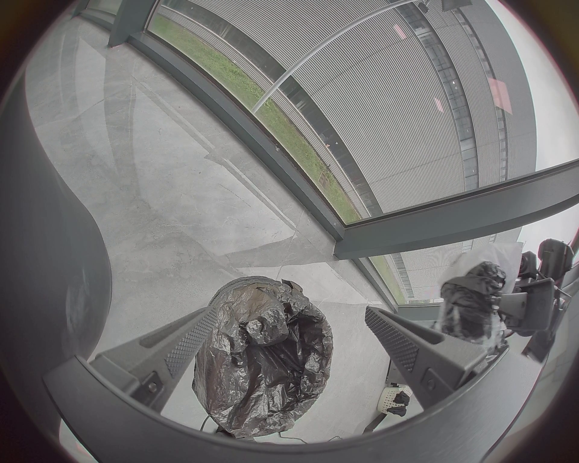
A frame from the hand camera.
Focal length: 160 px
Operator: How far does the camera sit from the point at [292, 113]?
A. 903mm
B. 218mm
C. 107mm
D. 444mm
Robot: D. 444mm
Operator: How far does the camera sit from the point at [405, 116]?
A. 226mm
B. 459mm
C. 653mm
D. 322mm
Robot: D. 322mm
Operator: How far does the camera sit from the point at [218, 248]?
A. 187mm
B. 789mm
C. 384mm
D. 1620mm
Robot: C. 384mm
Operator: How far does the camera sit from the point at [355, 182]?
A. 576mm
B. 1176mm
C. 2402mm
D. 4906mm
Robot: A. 576mm
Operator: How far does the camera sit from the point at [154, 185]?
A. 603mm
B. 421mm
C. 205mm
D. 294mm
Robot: D. 294mm
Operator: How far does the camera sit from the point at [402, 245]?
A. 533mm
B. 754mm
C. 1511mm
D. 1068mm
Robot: A. 533mm
